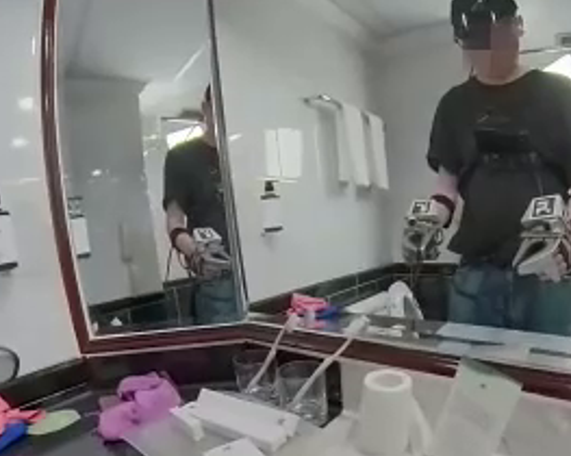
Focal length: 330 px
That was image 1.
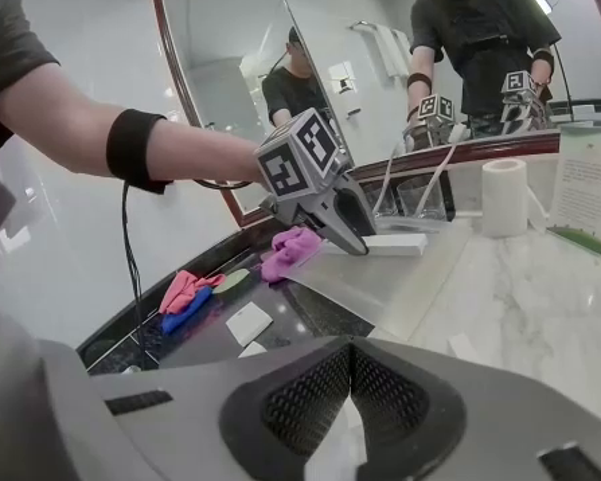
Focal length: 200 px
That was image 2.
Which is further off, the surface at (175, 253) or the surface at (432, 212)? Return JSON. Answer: {"value": "surface at (175, 253)"}
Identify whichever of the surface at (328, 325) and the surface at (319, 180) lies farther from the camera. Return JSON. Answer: {"value": "surface at (328, 325)"}
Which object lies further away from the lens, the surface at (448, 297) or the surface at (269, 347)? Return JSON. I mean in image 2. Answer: {"value": "surface at (269, 347)"}
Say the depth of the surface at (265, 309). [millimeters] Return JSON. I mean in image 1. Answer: {"value_mm": 1116}
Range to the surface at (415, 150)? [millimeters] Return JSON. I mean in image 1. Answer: {"value_mm": 1749}
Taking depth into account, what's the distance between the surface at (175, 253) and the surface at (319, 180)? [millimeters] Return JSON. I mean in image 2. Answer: {"value_mm": 538}
